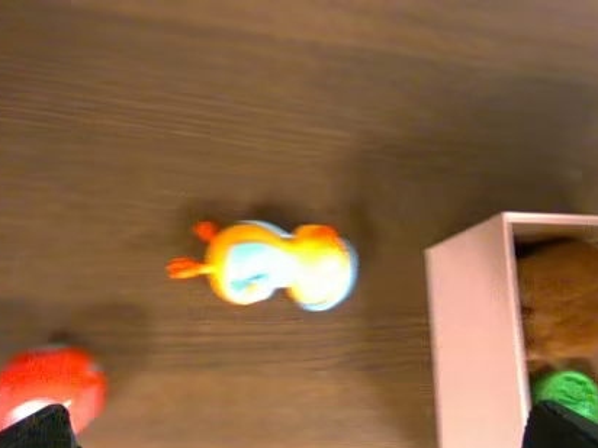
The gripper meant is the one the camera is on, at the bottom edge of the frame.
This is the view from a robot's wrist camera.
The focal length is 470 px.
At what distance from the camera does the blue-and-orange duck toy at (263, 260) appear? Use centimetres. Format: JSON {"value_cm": 30.2}
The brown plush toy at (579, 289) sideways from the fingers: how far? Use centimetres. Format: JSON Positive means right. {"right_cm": 17.8}
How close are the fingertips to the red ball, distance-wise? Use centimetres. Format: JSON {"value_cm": 22.1}
